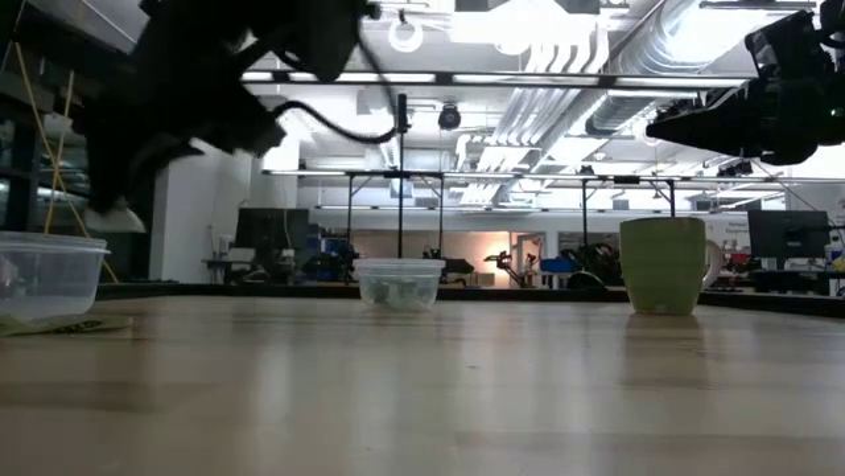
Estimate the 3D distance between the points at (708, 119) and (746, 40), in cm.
8.3
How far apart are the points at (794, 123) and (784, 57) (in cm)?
8.6
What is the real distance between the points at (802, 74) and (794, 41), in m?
0.033
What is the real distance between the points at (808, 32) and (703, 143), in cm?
10.6
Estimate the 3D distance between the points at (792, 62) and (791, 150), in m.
0.096
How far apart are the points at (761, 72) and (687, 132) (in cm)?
8.6
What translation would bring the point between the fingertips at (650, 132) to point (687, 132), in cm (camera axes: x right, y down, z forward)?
2.4, 0.5, -2.1
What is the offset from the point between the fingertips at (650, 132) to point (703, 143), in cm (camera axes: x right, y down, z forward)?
3.6, 1.6, -2.6
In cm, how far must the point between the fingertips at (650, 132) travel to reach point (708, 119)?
4.9
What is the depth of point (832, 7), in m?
0.389
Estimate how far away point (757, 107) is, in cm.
38.4
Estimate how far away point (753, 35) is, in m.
0.383
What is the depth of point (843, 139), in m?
0.366
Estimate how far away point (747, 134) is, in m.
0.376
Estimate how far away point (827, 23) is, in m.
0.334
